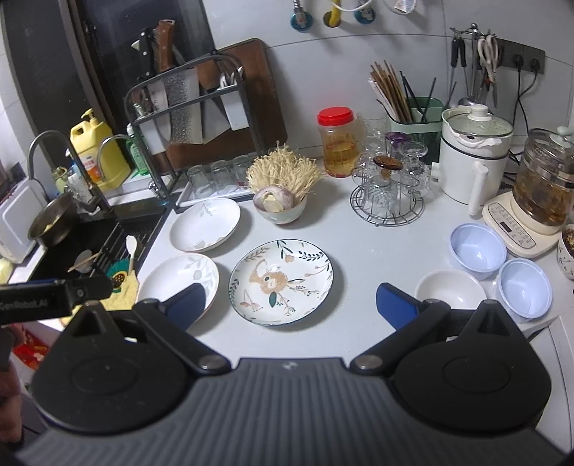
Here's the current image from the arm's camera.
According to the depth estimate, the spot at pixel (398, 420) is 3.7 cm from the camera.
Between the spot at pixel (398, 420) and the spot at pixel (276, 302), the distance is 41.6 cm.
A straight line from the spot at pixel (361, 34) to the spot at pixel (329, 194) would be 43.0 cm long.
